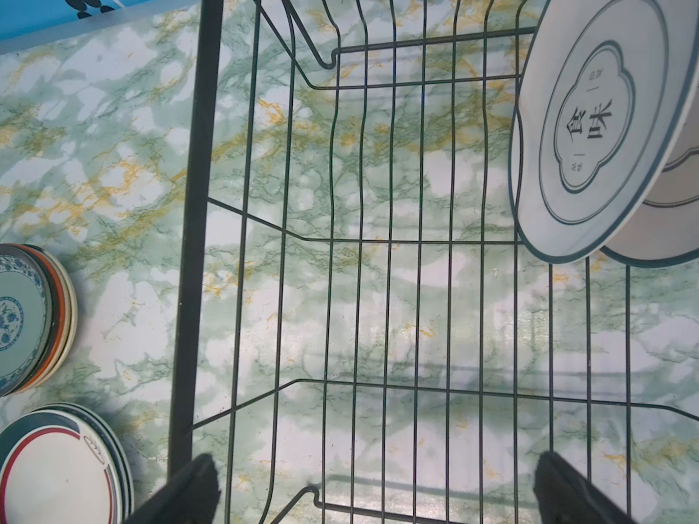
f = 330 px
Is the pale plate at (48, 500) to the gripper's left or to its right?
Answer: left
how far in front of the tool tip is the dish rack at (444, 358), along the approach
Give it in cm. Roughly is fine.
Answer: 17cm
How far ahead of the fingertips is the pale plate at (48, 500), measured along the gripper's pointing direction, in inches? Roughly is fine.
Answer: 6in
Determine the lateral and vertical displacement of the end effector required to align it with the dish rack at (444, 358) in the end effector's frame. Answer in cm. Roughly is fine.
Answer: 7cm right, then 9cm down
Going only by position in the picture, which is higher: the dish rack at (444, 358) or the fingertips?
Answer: the dish rack at (444, 358)
